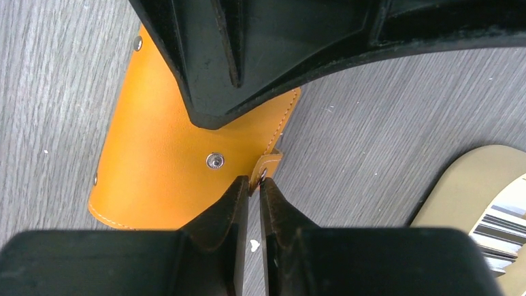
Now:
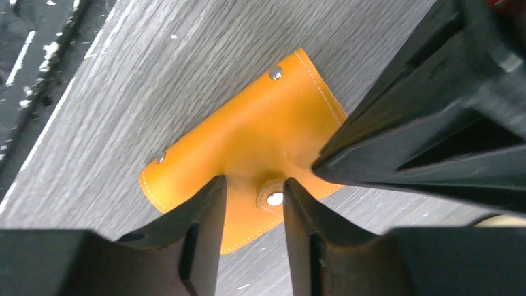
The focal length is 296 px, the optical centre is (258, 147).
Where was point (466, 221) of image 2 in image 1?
[433, 168]
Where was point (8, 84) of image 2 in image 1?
out of view
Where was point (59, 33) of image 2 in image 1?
out of view
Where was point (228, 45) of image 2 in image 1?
[40, 40]
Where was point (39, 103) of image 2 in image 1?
out of view
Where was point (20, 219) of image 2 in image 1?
out of view
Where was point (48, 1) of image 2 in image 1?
out of view
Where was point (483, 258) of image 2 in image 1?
on the gripper
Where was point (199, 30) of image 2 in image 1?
[0, 32]
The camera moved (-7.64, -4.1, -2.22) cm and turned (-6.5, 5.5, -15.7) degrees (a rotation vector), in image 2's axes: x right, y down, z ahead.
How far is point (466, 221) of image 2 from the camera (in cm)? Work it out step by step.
Match in image 1: (433, 168)
Lens distortion: small
Corrected for the turn = (433, 168) rotated by (6.5, -5.5, 15.7) degrees = (389, 175)
Disparity in x = 389 − 466 = -77 px
Pixels from centre = 389 − 258 = 131 px
Depth = (focal length × move right − pixels from centre × move ahead) / disparity = (296 × (-7.64) − 131 × (-2.22)) / (-77) = (-2261.44 − (-290.82)) / (-77) = -1970.62 / (-77) = 25.6 cm
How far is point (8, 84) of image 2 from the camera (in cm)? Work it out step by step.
Match in image 1: out of view, so can't triangulate
Depth ≈ 12.7 cm
